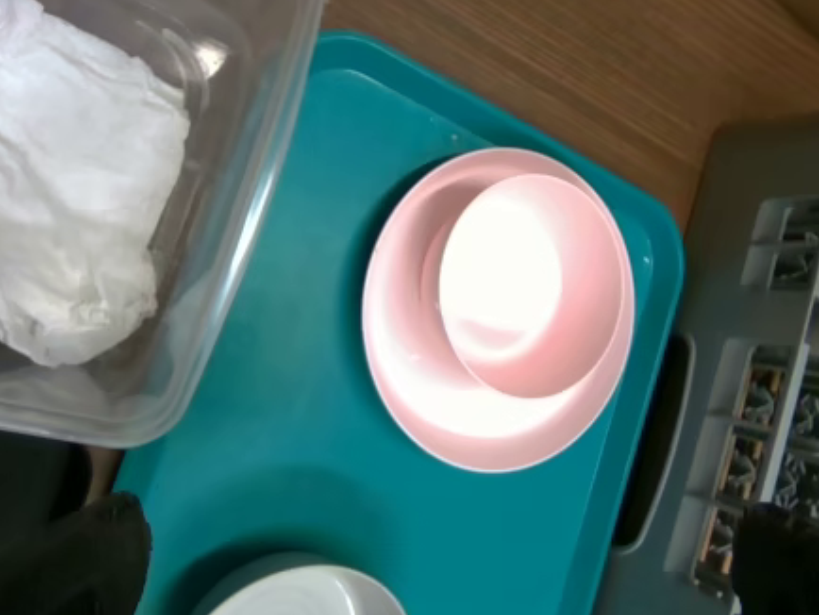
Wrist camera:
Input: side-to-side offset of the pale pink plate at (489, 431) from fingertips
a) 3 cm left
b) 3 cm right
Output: b)
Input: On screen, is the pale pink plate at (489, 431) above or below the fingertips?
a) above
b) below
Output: a)
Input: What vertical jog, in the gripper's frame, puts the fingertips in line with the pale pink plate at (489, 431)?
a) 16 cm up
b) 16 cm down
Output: b)
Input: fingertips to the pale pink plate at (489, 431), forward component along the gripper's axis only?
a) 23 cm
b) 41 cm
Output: a)
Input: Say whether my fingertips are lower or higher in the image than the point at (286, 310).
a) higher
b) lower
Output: b)
